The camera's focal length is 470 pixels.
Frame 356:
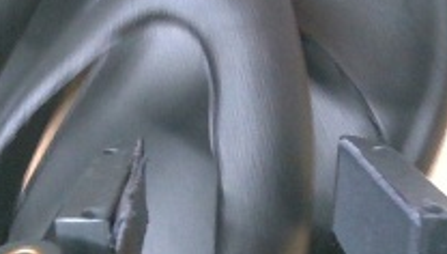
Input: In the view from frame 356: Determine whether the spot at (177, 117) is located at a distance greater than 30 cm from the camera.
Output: no
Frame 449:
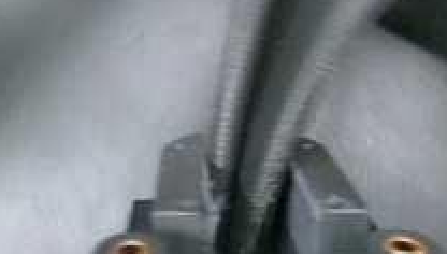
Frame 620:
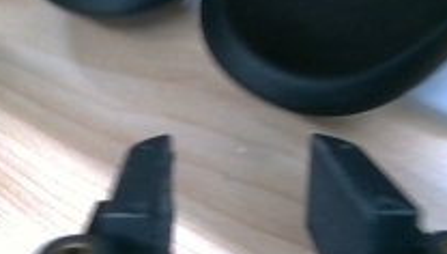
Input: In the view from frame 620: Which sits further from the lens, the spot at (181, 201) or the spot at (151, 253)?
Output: the spot at (181, 201)
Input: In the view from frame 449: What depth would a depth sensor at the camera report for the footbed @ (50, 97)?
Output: 14 cm
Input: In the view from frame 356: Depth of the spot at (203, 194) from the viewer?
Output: 16 cm
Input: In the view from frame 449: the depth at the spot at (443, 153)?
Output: 13 cm
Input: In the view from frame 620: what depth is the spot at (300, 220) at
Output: 18 cm
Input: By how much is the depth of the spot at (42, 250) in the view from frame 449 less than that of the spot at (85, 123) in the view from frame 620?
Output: 6 cm
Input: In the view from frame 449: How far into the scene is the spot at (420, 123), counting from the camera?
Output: 13 cm
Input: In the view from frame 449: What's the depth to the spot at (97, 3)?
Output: 14 cm
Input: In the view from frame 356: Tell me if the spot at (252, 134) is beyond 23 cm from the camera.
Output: no
